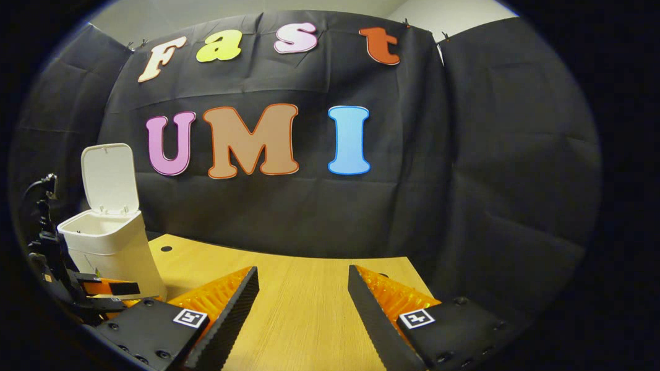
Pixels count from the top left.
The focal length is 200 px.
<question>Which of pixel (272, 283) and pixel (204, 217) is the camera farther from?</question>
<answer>Pixel (204, 217), I'd say.</answer>
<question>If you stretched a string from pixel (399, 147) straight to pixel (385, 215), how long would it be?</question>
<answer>The distance is about 11.9 inches.</answer>
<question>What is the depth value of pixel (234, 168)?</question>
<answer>Depth: 27.5 inches.</answer>
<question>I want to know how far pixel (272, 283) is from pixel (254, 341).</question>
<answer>They're about 9.8 inches apart.</answer>
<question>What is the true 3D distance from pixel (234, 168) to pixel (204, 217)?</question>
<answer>Estimated: 11.0 inches.</answer>
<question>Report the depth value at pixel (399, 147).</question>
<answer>About 29.4 inches from the camera.</answer>
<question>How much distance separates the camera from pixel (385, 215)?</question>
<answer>The depth is 30.6 inches.</answer>
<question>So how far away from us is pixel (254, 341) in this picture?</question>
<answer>10.8 inches or so.</answer>
